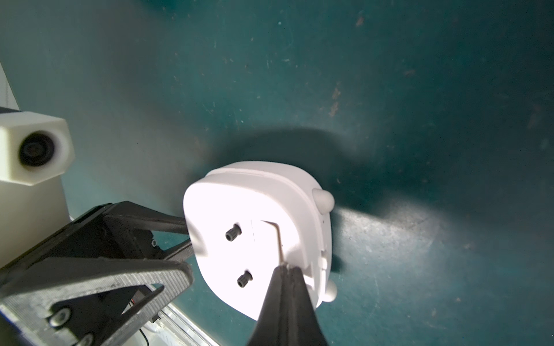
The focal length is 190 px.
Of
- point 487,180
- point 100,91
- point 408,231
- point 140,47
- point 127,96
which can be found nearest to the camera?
point 487,180

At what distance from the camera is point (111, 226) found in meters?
0.154

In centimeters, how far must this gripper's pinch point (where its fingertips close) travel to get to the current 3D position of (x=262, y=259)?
2.1

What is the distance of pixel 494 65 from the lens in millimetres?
76

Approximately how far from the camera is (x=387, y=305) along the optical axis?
0.127 m

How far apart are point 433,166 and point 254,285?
11.5cm

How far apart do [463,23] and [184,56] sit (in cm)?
16.4

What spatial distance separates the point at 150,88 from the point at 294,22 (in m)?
0.146

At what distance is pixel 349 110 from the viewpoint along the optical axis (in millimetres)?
105

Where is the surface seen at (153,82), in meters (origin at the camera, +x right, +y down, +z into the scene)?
(-0.113, -0.072, 0.173)

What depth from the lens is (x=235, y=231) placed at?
11.0 cm

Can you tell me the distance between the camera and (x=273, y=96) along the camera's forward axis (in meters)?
0.123

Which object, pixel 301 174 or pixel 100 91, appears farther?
pixel 100 91

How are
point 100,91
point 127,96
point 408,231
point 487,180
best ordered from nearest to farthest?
point 487,180 < point 408,231 < point 127,96 < point 100,91

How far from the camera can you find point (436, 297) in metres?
0.111

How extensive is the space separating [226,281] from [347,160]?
108 mm

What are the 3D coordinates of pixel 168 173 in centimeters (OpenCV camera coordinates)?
(-11.6, 0.3, 20.1)

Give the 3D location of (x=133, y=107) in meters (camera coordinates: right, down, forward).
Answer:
(-0.150, -0.060, 0.198)

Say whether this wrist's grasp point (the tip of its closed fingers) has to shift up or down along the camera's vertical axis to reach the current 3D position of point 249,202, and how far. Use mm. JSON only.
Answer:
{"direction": "up", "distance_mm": 35}

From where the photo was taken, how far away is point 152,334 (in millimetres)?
373

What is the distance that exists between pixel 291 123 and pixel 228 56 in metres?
0.061

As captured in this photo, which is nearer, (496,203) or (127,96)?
(496,203)

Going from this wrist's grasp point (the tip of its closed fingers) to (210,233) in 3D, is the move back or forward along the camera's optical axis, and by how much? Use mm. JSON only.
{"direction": "forward", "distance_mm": 30}

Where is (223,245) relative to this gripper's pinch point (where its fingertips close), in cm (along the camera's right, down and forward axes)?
(-4.1, -0.7, 2.8)

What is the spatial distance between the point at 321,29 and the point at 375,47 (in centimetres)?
2.9

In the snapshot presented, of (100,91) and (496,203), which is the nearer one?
(496,203)

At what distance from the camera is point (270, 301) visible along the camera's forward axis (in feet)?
0.232
